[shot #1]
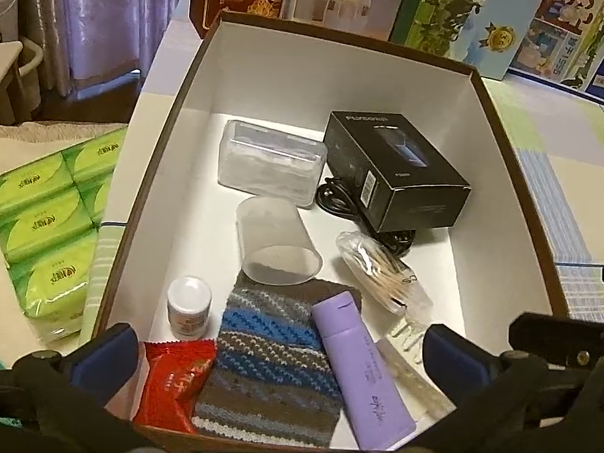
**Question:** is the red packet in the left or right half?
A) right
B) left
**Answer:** B) left

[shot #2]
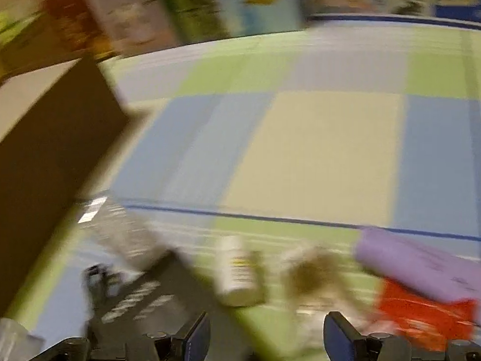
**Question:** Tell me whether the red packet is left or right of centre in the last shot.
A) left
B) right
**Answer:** B) right

